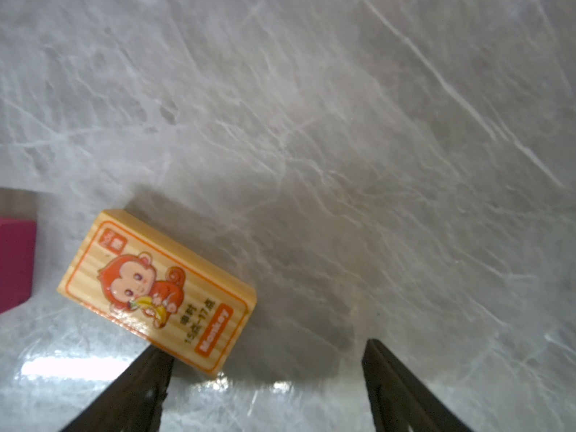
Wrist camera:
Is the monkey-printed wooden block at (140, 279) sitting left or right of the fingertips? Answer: left
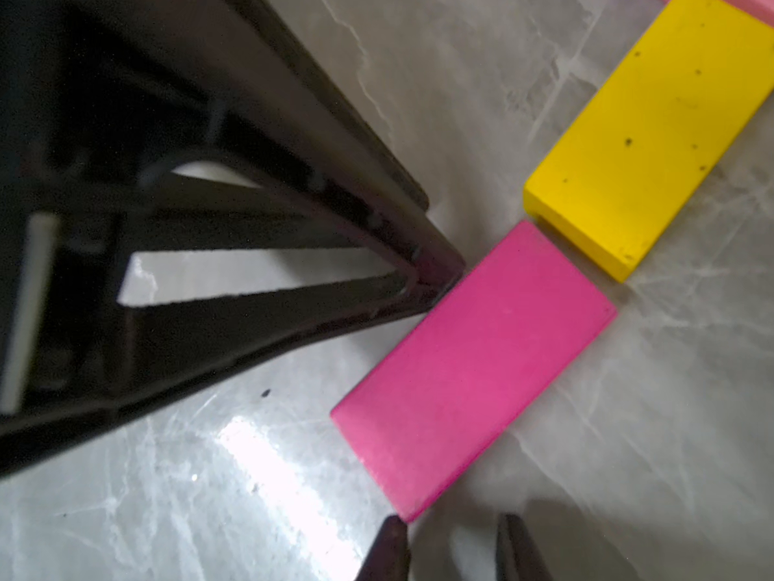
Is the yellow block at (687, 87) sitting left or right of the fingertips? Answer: right
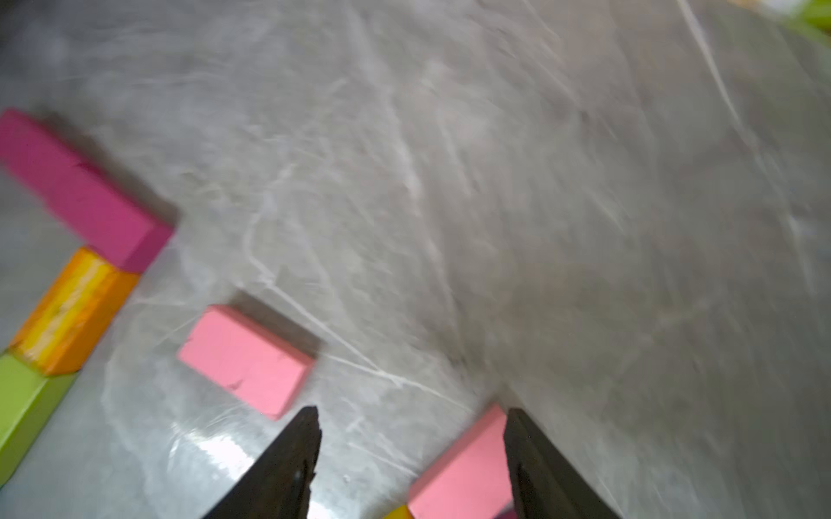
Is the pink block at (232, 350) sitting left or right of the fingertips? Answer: left
